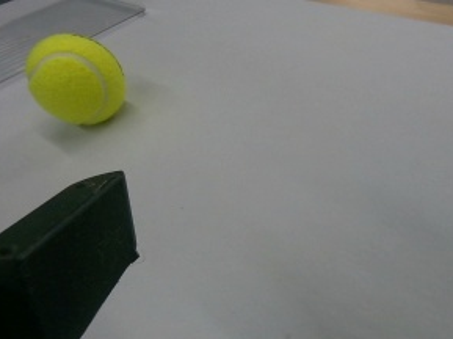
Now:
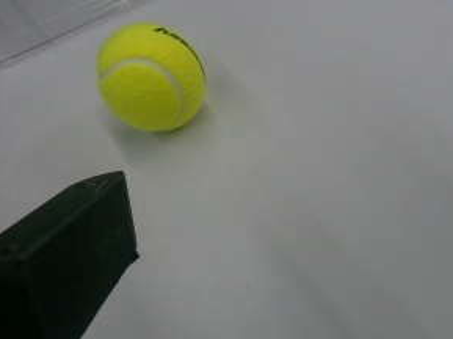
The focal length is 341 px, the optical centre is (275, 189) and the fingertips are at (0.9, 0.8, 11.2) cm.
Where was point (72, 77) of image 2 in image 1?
[8, 110]
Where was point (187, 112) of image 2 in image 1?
[111, 98]
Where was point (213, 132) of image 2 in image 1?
[141, 125]
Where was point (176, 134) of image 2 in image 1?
[104, 127]
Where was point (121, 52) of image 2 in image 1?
[45, 51]
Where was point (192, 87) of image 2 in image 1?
[111, 74]
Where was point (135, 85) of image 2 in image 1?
[60, 73]
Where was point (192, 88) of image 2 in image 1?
[111, 75]
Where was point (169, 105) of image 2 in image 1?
[92, 89]
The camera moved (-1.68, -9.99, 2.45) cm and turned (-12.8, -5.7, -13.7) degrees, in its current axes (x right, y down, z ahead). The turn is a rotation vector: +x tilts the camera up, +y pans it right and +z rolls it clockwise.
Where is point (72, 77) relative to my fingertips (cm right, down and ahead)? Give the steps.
Match in image 1: (8, 110)
Lens distortion: small
Without the rotation = (8, 110) rotated by (12.8, 5.7, 13.7) degrees = (71, -28)
Shift in y = -28 − 77 = -105 px
Pixels from centre = -28 − 189 = -217 px
Depth = (focal length × move down − pixels from centre × move ahead) ÷ shift = (341 × (-9.99) − (-217) × 2.45) ÷ (-105) = (-3406.59 − (-531.65)) ÷ (-105) = -2874.94 ÷ (-105) = 27.4 cm
Right of the camera ≈ -16.5 cm
Down from the camera ≈ -9.0 cm
From the fingertips = (right, down, depth) − fingertips = (-16.5, -9.0, 27.4) − (0.9, 0.8, 11.2) = (-17.4, -9.8, 16.2) cm
If I closed now, would that point be between the fingertips? no
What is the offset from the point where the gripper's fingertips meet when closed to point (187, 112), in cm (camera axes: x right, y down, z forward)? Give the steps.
Match in image 1: (111, 98)
Lens distortion: small
Without the rotation = (111, 98) rotated by (12.8, 5.7, 13.7) degrees = (173, -20)
Shift in y = -20 − 112 = -132 px
Pixels from centre = -20 − 189 = -209 px
Depth = (focal length × move down − pixels from centre × move ahead) ÷ shift = (341 × (-9.99) − (-209) × 2.45) ÷ (-132) = (-3406.59 − (-512.05)) ÷ (-132) = -2894.54 ÷ (-132) = 21.9 cm
Right of the camera = (x − centre x) × depth ÷ focal length = (187 − 275) × 21.9 ÷ 341 = -5.7 cm
Down from the camera = (y − centre y) × depth ÷ focal length = (112 − 189) × 21.9 ÷ 341 = -4.9 cm
From the fingertips = (right, down, depth) − fingertips = (-5.7, -4.9, 21.9) − (0.9, 0.8, 11.2) = (-6.6, -5.7, 10.7) cm
If I closed now, would that point be between the fingertips? no
